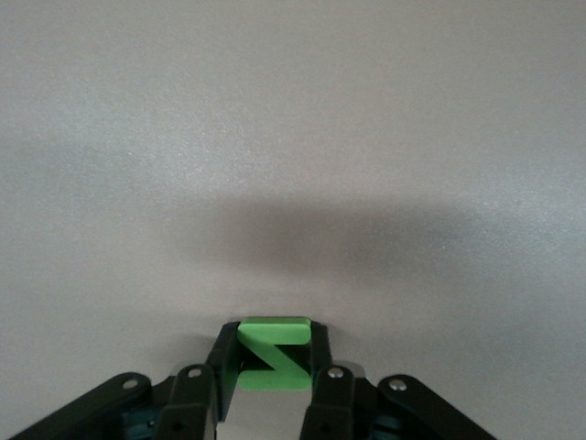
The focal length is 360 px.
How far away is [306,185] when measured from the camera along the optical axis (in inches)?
6.07

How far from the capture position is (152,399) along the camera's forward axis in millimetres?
110

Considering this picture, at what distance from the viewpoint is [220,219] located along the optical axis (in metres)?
0.155

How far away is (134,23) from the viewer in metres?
0.148

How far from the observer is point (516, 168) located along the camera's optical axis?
15.5 cm

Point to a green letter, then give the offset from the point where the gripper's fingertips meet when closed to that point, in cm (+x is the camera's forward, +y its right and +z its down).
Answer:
(272, 365), offset (-1.5, 0.0, -0.3)

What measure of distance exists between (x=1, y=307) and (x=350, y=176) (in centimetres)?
16.5

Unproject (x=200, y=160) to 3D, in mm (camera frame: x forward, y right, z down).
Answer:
(153, -41, -27)

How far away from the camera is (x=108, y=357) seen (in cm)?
15.9

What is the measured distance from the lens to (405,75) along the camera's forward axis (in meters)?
0.151

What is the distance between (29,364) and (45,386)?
1.2cm

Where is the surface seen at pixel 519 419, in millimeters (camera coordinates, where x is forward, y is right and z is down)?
(164, 104, 91)

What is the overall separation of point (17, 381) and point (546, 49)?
10.83 inches

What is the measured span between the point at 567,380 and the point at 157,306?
19.0 centimetres

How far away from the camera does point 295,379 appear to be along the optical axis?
150mm
